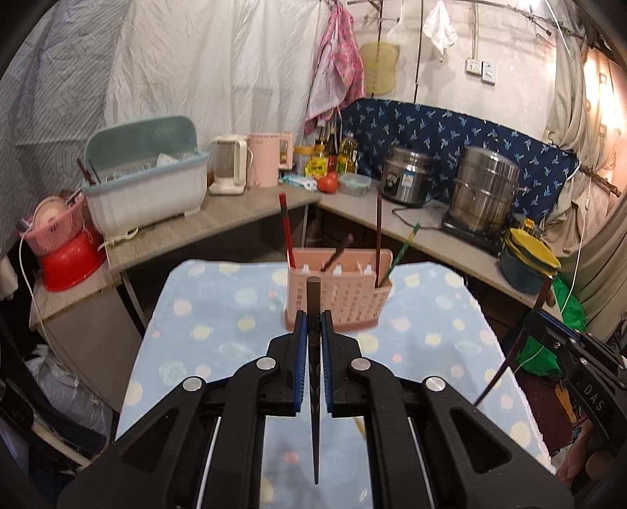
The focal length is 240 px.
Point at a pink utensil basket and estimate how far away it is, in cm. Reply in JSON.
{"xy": [345, 300], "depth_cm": 40.3}
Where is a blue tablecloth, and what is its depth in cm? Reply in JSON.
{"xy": [220, 313], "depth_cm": 44.6}
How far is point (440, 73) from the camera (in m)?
0.947
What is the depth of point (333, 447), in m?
0.256
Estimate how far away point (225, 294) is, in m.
0.488
